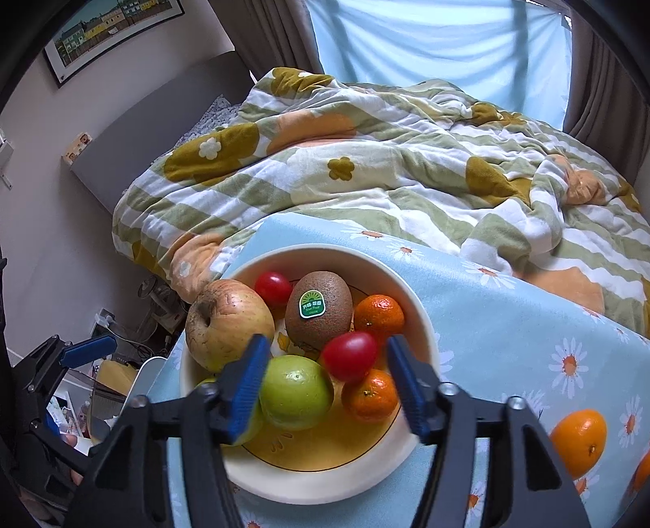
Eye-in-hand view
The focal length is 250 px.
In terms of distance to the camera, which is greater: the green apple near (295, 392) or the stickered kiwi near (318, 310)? The stickered kiwi.
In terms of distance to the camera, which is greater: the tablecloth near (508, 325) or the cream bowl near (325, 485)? The tablecloth.
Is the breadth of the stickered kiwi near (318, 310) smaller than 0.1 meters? Yes.
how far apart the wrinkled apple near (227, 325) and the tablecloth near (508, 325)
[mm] 214 millimeters.
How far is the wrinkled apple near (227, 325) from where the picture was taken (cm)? 15 centimeters.
